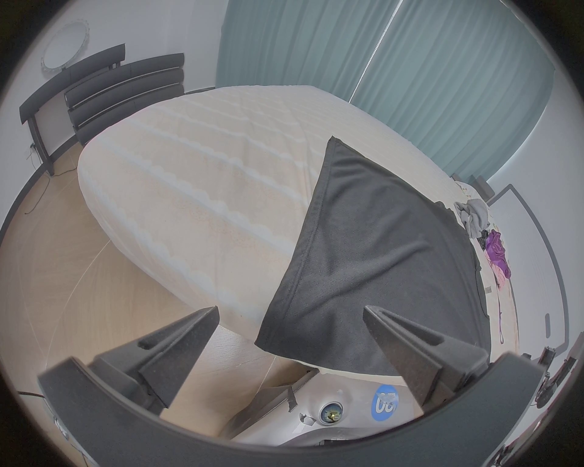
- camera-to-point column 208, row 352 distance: 39.0 centimetres
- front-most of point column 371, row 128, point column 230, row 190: Point column 230, row 190
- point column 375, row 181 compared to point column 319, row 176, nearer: Point column 319, row 176
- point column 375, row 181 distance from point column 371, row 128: 56.7 centimetres
